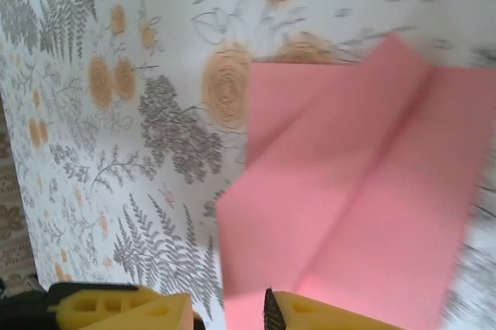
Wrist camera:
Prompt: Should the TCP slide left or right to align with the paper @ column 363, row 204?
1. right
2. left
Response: 1

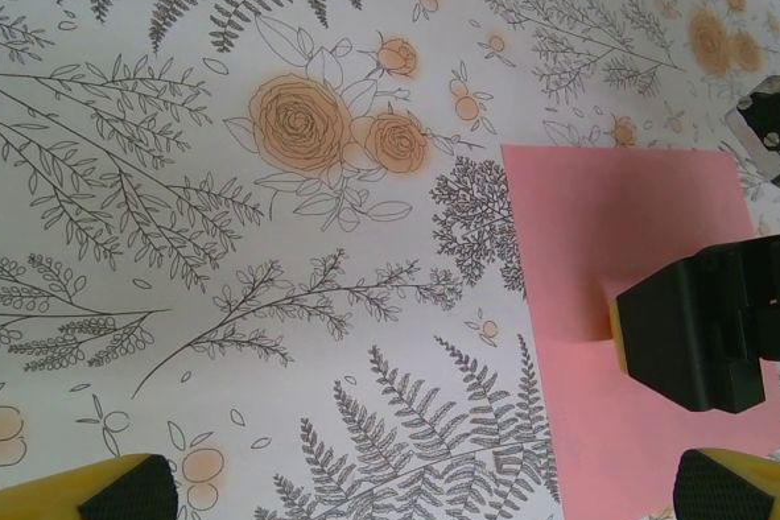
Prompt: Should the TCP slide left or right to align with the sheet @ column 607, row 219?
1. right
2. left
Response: 1

